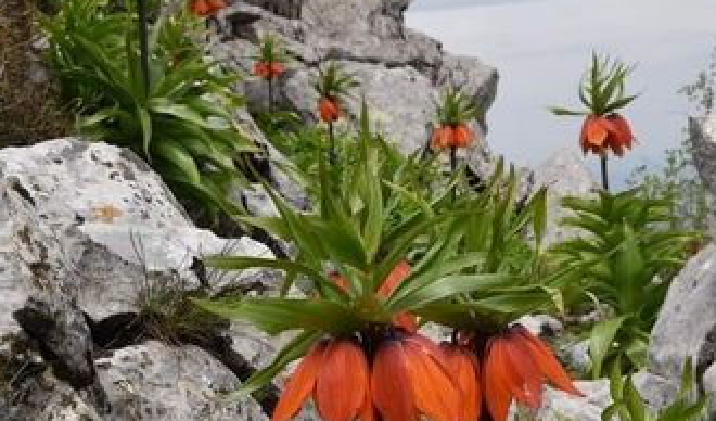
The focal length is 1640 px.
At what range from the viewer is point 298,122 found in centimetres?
1386

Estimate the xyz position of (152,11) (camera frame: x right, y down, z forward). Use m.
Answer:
(-1.35, -1.31, 10.92)

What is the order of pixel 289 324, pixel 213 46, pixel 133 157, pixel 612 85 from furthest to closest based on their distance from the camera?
pixel 213 46 > pixel 612 85 > pixel 133 157 > pixel 289 324

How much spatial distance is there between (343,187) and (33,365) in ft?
5.46

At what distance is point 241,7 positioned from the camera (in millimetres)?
15103

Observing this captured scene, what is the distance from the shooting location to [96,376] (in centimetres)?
497

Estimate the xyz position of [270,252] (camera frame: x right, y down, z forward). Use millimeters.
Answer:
(-340, 164, 6418)

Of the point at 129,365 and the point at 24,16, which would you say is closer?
the point at 129,365

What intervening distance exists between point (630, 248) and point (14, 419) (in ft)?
18.0

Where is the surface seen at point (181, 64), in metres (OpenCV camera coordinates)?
(-1.00, -0.83, 9.34)

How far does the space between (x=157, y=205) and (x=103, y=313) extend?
1.13 metres

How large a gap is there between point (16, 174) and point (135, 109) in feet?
7.78

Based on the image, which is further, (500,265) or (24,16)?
(24,16)

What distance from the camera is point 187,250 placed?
601 cm

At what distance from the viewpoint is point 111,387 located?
16.9 feet

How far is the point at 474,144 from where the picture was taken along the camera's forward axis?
15.5m

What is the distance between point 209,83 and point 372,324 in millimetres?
6049

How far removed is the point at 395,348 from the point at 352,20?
14.8 m

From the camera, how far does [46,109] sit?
318 inches

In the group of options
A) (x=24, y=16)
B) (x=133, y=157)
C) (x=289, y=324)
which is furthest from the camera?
(x=24, y=16)

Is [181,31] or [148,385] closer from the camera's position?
[148,385]

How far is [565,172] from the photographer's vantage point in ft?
46.0

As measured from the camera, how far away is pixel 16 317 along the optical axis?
4729 mm
